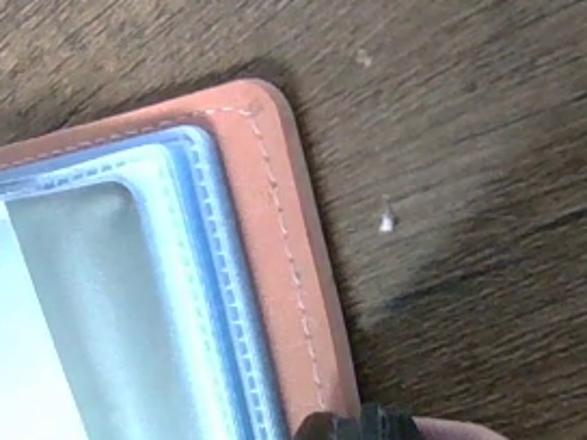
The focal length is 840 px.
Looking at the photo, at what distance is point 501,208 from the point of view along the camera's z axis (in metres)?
0.08

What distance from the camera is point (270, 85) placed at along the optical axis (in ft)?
0.32

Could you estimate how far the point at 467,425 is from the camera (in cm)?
9.2

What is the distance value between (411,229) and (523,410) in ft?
0.07

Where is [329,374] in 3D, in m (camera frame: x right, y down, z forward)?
(0.004, 0.017, 0.097)

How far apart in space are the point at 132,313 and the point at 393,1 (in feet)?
0.17

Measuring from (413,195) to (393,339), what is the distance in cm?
1.7

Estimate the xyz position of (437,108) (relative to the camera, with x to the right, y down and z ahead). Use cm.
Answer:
(1.5, -1.2, 8.6)

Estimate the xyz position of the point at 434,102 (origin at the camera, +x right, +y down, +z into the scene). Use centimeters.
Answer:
(1.5, -1.2, 8.6)

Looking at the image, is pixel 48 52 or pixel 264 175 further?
pixel 48 52

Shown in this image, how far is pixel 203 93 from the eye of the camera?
10.0 cm

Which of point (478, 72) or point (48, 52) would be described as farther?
point (48, 52)

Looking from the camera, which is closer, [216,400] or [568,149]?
[568,149]

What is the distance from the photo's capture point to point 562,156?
0.08 metres

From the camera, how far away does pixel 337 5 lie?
0.09 meters

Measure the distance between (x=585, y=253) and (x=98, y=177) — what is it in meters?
0.06

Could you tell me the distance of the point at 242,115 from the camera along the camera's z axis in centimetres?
9.7

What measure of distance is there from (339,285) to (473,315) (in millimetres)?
17

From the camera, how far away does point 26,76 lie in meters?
0.12

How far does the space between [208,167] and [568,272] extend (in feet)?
0.14

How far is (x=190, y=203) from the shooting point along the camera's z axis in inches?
3.93
